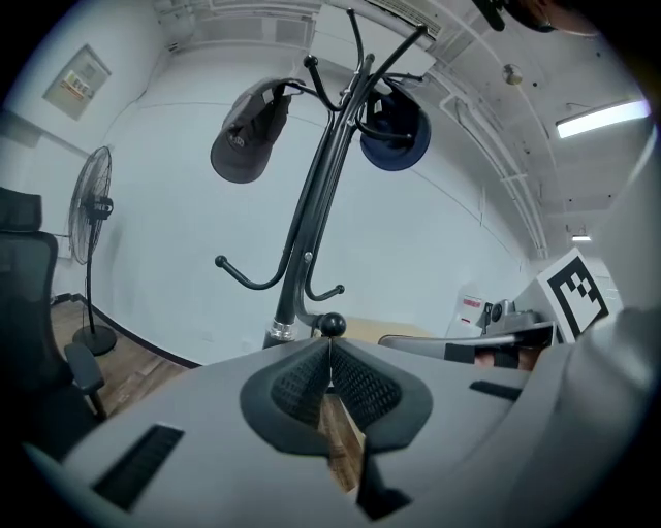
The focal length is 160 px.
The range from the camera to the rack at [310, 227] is 0.226 m.
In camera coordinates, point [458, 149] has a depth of 1.468 m.
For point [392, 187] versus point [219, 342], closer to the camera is point [219, 342].
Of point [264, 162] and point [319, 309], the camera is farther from point [319, 309].
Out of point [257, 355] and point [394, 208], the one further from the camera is point [394, 208].
